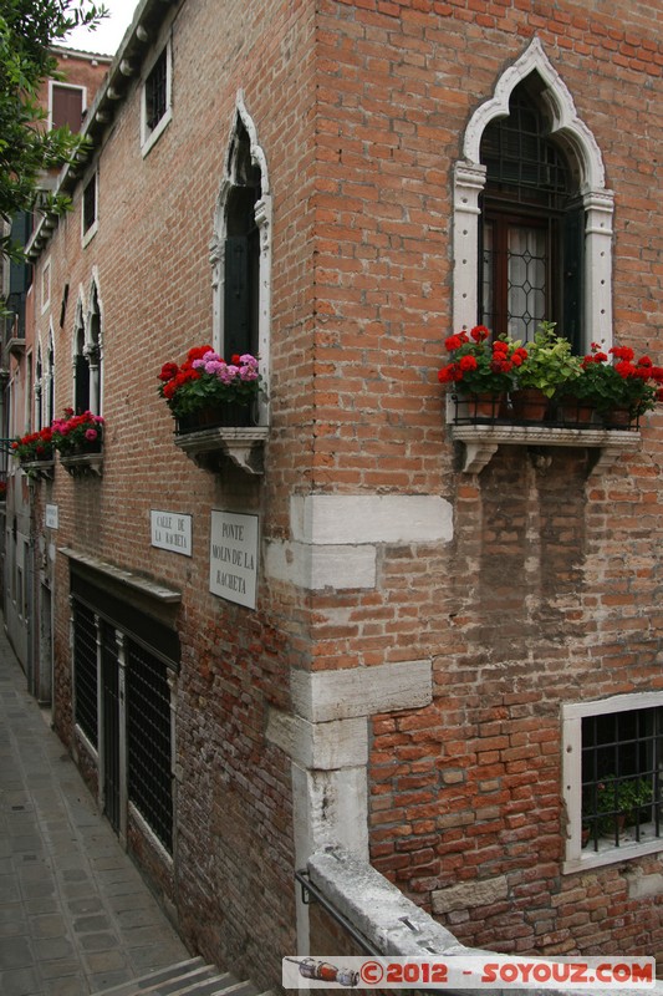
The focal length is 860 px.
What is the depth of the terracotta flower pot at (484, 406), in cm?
480.1
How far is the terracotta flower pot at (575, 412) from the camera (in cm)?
505.1
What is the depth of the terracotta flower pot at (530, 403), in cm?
489.5
